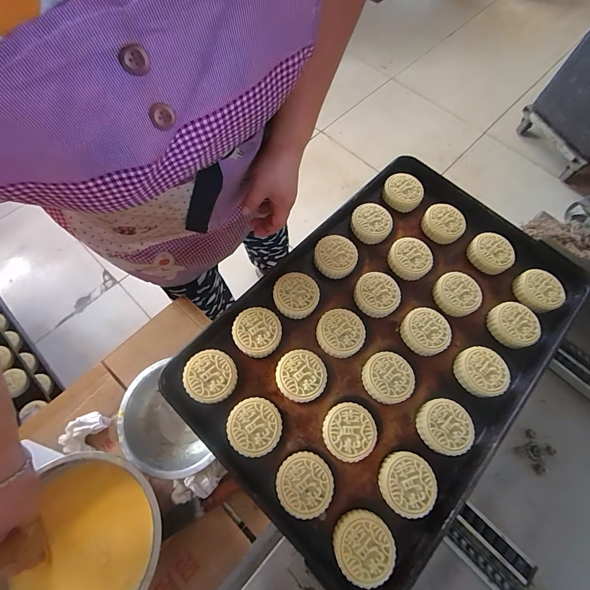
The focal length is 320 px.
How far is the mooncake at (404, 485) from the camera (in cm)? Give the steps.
Endpoints: (408, 451), (408, 519)
Actual size ≈ 8.6 cm
Apparent size = 519 - 451 = 68 px
Distance = focal length × actual size / apparent size = 320 × 8.6 / 68 = 40.5 cm
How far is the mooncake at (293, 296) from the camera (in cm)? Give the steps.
Endpoints: (272, 295), (320, 295)
Actual size ≈ 7.4 cm
Apparent size = 320 - 272 = 48 px
Distance = focal length × actual size / apparent size = 320 × 7.4 / 48 = 49.3 cm
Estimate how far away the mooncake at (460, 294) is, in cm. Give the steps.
Endpoints: (432, 294), (482, 294)
Actual size ≈ 8.1 cm
Apparent size = 482 - 432 = 50 px
Distance = focal length × actual size / apparent size = 320 × 8.1 / 50 = 51.8 cm
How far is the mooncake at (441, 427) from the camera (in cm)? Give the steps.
Endpoints: (415, 426), (474, 426)
Actual size ≈ 8.1 cm
Apparent size = 474 - 415 = 59 px
Distance = focal length × actual size / apparent size = 320 × 8.1 / 59 = 43.9 cm
